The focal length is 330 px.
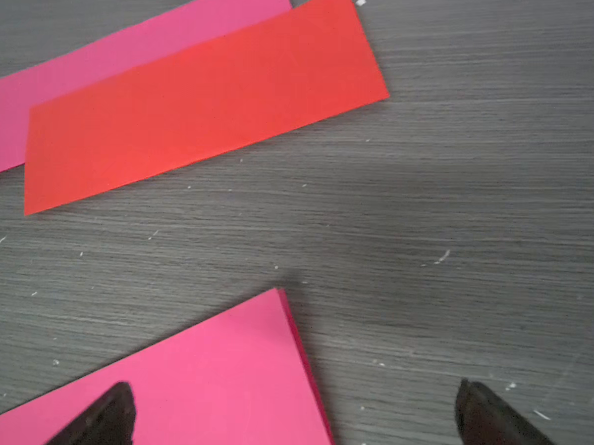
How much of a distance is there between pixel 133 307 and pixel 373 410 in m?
0.169

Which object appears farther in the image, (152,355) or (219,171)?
(219,171)

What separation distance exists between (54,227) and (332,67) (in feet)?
0.812

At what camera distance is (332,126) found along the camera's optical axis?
0.245 m

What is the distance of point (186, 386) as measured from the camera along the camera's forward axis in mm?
214

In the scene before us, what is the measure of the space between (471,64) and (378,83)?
71 mm

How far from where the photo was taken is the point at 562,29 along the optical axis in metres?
0.233

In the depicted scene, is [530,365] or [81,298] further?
[81,298]

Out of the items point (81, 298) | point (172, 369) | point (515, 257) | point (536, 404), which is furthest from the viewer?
point (81, 298)

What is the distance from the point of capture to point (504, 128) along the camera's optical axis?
0.221 m

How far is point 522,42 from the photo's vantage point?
23.6cm

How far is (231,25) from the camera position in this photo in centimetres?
29.0

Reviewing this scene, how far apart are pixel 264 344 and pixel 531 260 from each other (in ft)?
0.554

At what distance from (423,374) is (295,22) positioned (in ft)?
0.865

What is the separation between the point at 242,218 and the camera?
0.238m

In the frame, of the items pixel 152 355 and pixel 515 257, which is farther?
pixel 152 355

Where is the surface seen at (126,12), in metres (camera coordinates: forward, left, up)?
(0.325, 0.168, 0.194)

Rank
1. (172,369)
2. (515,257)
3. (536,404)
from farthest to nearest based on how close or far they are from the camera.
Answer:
(172,369), (515,257), (536,404)

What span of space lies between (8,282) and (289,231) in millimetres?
220

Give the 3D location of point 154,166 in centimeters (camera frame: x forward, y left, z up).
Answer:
(26.1, 11.1, 4.1)

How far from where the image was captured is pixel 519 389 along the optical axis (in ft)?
0.589

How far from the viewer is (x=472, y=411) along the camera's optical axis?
0.089 metres

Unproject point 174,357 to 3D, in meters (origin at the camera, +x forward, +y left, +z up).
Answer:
(0.220, 0.079, -0.081)
